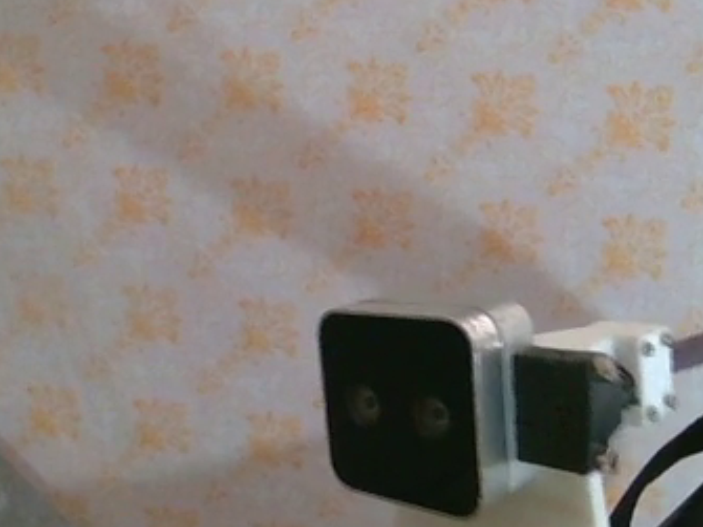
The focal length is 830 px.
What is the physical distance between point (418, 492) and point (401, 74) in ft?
1.592

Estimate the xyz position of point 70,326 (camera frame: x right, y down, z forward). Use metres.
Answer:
(-0.231, 0.052, 0.663)

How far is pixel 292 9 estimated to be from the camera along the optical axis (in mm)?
617

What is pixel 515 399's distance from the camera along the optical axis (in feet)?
0.536

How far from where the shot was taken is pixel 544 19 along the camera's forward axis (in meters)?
0.606

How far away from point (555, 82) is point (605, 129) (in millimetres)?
49

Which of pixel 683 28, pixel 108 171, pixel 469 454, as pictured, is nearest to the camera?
pixel 469 454

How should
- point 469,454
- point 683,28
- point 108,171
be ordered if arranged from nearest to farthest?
point 469,454
point 683,28
point 108,171

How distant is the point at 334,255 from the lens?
25.17 inches

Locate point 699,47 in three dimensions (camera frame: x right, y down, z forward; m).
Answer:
(0.243, -0.150, 0.599)

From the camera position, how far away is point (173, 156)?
63.8cm

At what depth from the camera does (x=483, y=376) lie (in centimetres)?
15.9

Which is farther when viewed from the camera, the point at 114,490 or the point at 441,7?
the point at 114,490

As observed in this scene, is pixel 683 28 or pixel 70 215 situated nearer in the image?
pixel 683 28

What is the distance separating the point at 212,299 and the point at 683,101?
1.233 ft

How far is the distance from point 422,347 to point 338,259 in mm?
474

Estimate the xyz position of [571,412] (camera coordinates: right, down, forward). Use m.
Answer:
(0.042, 0.028, 0.157)

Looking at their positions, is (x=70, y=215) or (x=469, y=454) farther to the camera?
(x=70, y=215)

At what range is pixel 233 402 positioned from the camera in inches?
26.01

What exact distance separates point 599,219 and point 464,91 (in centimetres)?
13.7

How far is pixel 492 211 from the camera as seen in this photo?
627 mm

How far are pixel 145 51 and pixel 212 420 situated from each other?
0.294 metres

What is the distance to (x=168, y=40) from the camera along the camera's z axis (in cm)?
62.7
